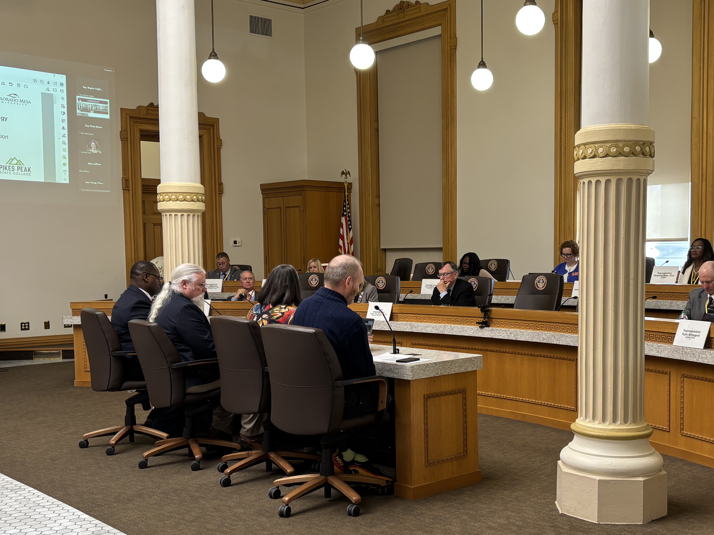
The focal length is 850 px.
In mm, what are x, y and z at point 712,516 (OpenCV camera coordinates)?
(1621, 1138, 3711)

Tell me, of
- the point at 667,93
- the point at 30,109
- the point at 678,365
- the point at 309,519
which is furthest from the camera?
the point at 30,109

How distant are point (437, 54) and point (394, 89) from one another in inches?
36.7

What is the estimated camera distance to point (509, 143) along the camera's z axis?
11.0m

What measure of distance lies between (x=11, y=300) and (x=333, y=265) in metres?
8.15

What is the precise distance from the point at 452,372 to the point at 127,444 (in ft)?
8.18

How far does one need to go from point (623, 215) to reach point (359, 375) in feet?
4.74

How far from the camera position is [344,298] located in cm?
427

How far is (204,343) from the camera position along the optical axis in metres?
5.01

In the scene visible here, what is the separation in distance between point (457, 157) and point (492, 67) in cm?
128

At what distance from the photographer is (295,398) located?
3947mm

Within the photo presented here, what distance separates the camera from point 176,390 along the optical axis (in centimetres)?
489

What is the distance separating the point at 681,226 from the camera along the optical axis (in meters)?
9.29

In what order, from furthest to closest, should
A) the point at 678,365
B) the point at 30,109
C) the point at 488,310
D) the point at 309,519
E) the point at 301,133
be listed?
the point at 301,133, the point at 30,109, the point at 488,310, the point at 678,365, the point at 309,519

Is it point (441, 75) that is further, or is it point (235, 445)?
point (441, 75)

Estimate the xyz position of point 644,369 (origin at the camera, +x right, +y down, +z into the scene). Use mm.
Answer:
(1467, 520, 4208)

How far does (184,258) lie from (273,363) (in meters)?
3.17

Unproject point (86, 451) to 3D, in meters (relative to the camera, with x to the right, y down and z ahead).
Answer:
(-1.72, 1.18, 5.49)

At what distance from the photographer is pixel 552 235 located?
10.4 metres

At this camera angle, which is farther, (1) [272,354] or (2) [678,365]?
(2) [678,365]

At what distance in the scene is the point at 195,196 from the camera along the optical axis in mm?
7019

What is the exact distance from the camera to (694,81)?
903 centimetres

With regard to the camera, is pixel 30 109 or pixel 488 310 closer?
pixel 488 310
